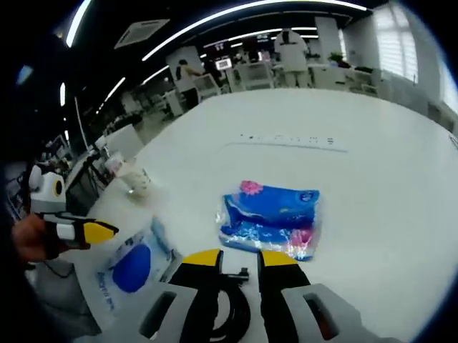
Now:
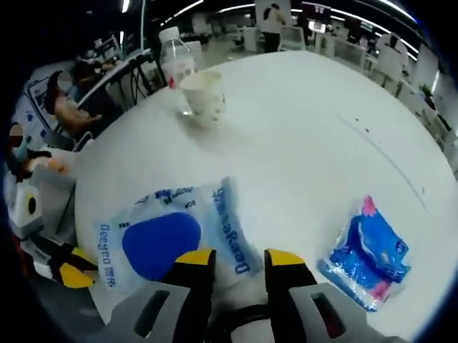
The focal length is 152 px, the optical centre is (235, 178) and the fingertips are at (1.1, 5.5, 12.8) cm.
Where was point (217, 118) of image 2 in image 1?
[145, 186]
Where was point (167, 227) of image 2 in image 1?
[133, 256]
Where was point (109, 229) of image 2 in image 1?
[104, 274]
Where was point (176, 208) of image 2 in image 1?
[135, 243]
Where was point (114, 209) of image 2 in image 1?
[104, 264]
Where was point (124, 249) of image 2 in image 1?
[115, 282]
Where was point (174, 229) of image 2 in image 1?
[137, 255]
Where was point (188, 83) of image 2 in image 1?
[121, 171]
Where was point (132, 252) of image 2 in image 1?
[120, 280]
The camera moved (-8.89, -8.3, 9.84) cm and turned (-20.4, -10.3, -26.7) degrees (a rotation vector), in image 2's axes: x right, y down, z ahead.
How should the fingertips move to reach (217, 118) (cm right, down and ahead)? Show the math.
In image 1: (145, 186)
Lens distortion: too large to triangulate
Depth ≈ 22.2 cm
Right of the camera ≈ -2.9 cm
Down from the camera ≈ -9.4 cm
Offset = (right, down, depth) − fingertips = (-2.9, -9.4, 22.2) − (1.1, 5.5, 12.8) = (-4.0, -14.9, 9.4) cm
Between the fingers? no
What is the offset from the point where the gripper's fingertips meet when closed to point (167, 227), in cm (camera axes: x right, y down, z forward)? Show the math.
In image 1: (133, 256)
Lens distortion: large, but it has little effect on this depth
With the camera's turn undone = (133, 256) rotated by (20.4, 10.3, 26.7) degrees = (164, 155)
Shift in y = 155 − 227 = -72 px
Pixels from centre = 155 − 178 = -23 px
Depth = (focal length × move down − pixels from centre × move ahead) ÷ shift = (152 × (-8.3) − (-23) × 9.84) ÷ (-72) = (-1261.6 − (-226.32)) ÷ (-72) = -1035.28 ÷ (-72) = 14.4 cm
Right of the camera ≈ -7.4 cm
Down from the camera ≈ 5.2 cm
Offset = (right, down, depth) − fingertips = (-7.4, 5.2, 14.4) − (1.1, 5.5, 12.8) = (-8.5, -0.3, 1.6) cm
Between the fingers? no
